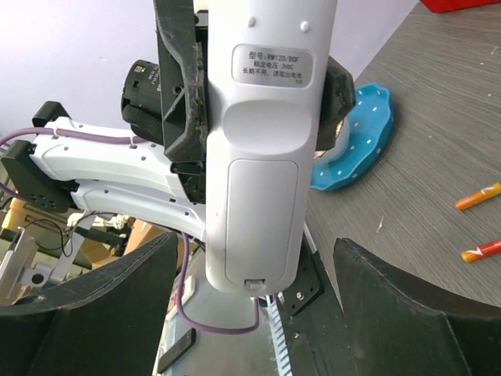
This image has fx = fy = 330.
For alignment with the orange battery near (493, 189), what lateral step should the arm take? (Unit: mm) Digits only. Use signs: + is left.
-216
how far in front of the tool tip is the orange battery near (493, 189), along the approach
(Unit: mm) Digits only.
120
